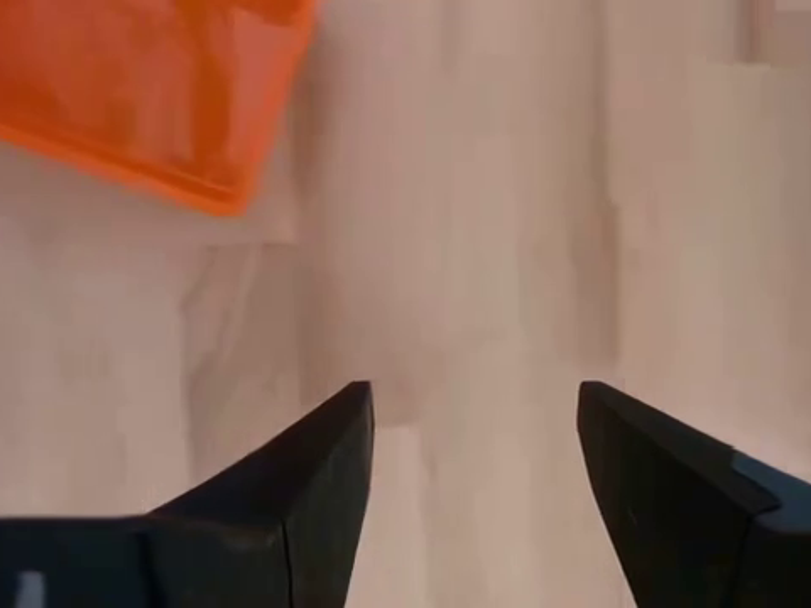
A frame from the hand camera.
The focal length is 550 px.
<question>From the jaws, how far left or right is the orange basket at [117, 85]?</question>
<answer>Left: 13.1 centimetres.</answer>
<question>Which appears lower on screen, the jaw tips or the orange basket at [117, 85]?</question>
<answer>The jaw tips.</answer>
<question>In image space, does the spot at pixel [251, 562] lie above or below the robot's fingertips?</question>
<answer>Below.</answer>
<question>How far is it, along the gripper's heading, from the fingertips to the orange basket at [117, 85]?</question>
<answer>About 12.6 centimetres.</answer>
